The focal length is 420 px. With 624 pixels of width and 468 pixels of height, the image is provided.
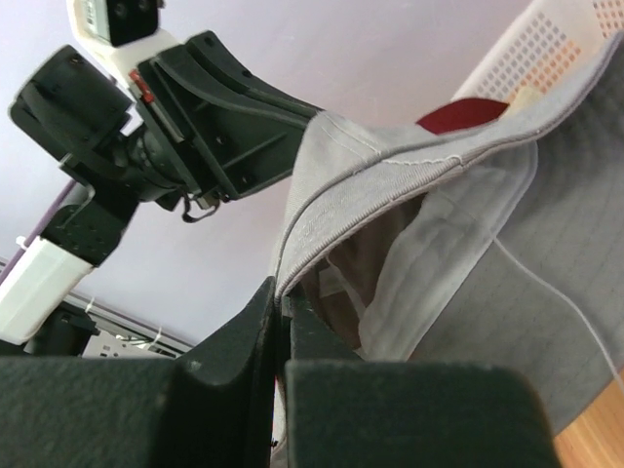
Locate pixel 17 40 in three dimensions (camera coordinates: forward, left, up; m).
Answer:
(0.580, 0.421, 0.277)

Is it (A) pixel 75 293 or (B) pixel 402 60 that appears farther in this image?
(A) pixel 75 293

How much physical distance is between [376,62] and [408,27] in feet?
0.215

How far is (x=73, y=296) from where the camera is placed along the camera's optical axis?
85.5 cm

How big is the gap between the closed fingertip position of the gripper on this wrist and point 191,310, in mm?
815

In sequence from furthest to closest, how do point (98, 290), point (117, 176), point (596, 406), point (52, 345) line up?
point (98, 290)
point (52, 345)
point (596, 406)
point (117, 176)

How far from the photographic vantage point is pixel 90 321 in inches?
21.17

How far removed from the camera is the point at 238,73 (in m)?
0.262

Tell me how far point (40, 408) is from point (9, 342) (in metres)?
0.526

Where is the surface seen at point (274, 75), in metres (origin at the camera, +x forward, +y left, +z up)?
(0.647, 0.058, 0.246)

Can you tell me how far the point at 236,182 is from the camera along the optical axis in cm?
26.9

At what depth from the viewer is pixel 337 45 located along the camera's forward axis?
0.631 metres

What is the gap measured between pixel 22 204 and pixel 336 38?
61.1cm

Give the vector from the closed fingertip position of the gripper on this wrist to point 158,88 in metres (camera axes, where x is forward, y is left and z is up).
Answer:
(0.099, 0.082, 0.106)

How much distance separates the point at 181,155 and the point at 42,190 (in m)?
0.596

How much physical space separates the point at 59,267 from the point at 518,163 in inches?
15.15

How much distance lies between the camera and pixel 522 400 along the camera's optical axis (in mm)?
33

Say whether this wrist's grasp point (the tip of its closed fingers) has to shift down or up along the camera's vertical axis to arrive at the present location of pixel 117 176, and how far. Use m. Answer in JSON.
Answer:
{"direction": "up", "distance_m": 0.063}

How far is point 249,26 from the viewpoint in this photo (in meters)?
0.606

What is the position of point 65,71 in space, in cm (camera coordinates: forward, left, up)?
(28.4, 17.1, 11.3)

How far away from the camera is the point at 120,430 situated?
30 mm

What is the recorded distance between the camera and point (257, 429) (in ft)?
0.209

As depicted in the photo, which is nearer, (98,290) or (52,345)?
(52,345)

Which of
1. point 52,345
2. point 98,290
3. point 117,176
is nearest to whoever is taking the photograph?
point 117,176

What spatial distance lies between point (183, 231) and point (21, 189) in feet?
0.929

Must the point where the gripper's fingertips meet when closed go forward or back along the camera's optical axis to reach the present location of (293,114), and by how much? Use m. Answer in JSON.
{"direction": "forward", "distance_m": 0.091}

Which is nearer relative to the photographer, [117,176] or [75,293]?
[117,176]
